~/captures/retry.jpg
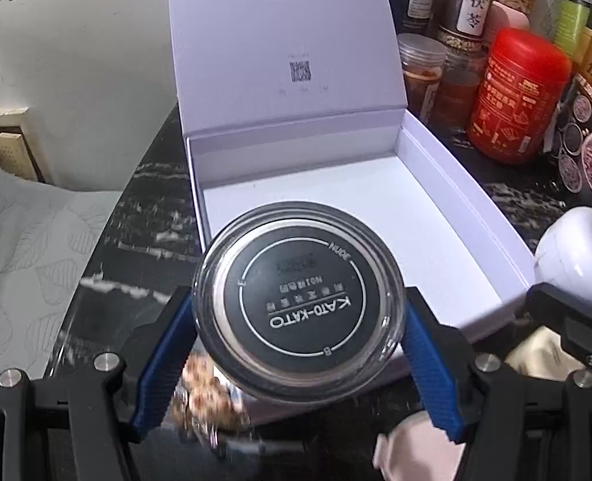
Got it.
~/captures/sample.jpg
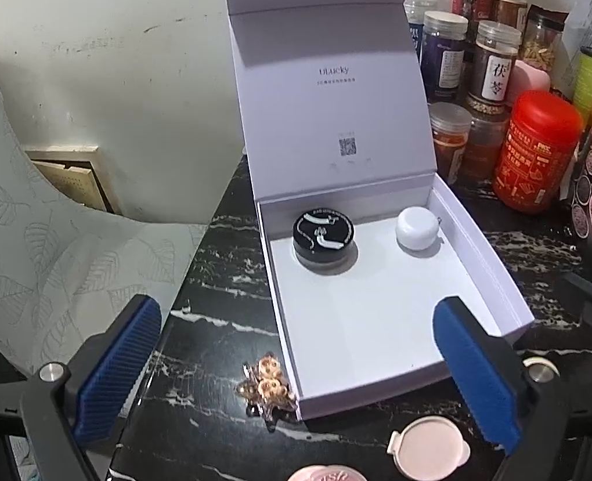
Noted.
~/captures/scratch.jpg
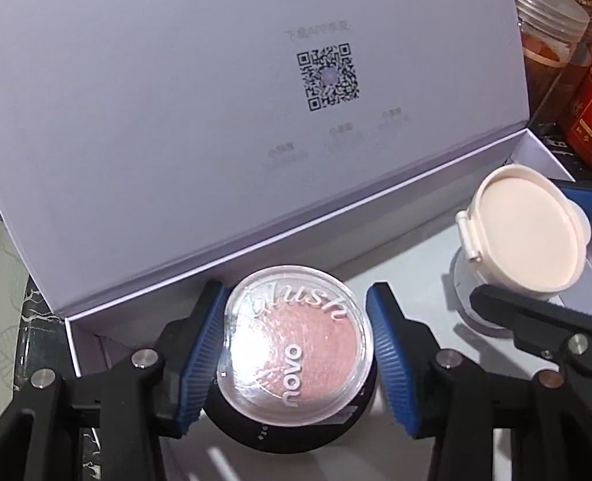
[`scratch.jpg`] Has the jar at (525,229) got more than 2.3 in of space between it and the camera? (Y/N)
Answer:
Y
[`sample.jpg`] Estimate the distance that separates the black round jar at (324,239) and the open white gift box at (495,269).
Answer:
About 7.2 in, straight-line.
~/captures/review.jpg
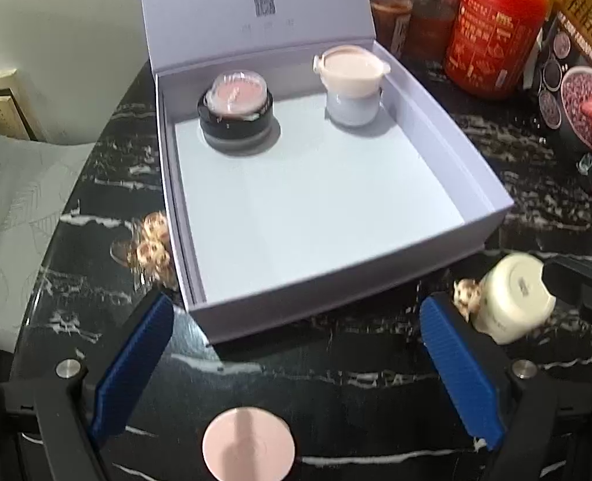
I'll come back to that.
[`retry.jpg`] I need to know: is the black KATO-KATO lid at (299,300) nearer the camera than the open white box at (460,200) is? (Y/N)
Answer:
Y
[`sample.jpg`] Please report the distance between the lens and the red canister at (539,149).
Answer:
That's 13.8 in.
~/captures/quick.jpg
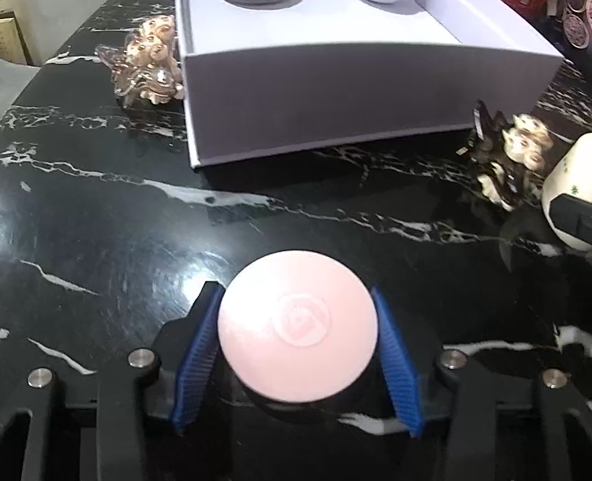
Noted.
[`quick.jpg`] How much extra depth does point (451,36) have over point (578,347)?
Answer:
4.4 in, approximately.
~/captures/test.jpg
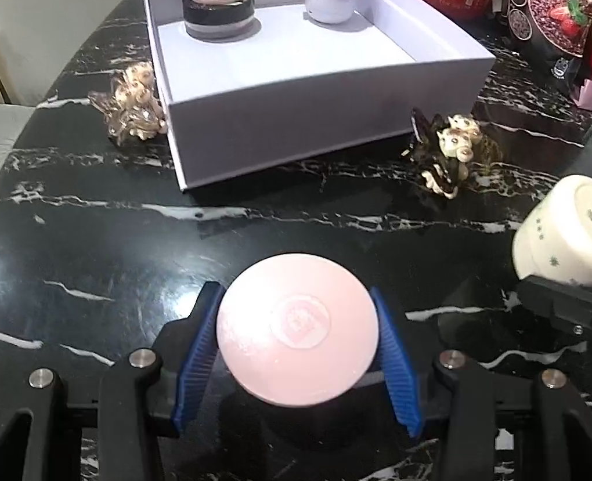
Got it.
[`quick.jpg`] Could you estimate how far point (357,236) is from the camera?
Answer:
Depth: 5.9 in.
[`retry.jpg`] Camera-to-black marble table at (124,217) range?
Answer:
11.9 in, roughly.
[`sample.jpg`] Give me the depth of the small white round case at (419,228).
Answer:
The small white round case at (419,228) sits about 14.8 in away.
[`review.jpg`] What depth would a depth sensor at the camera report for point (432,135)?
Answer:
It's roughly 11.0 in from the lens.
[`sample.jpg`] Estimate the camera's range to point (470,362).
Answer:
3.4 in.
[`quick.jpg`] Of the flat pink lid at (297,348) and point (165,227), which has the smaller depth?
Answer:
That would be the flat pink lid at (297,348).
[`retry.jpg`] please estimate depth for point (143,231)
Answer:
Estimated at 11.6 in.
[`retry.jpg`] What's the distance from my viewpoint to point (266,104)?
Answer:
11.6 in.
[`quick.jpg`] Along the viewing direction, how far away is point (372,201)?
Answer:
Roughly 6.2 in from the viewpoint.
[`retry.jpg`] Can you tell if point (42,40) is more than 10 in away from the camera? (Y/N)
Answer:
Y
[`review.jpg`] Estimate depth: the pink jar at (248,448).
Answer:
6.6 in or so.
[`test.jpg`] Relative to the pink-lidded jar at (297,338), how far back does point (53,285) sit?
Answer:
It's 2.2 in deeper.
